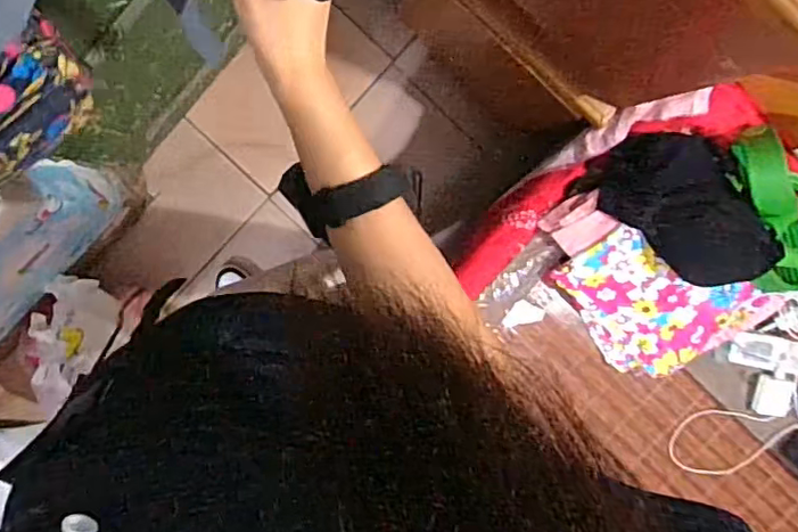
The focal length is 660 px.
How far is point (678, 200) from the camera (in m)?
0.876
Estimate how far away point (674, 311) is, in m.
0.949
